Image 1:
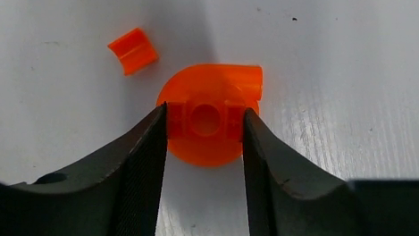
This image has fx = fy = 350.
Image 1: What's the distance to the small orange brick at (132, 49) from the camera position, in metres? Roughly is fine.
roughly 0.16 meters
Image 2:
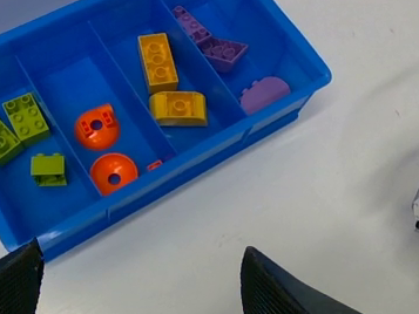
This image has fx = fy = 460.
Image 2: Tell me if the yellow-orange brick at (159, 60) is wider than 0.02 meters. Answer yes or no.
yes
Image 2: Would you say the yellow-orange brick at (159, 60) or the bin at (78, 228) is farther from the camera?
the yellow-orange brick
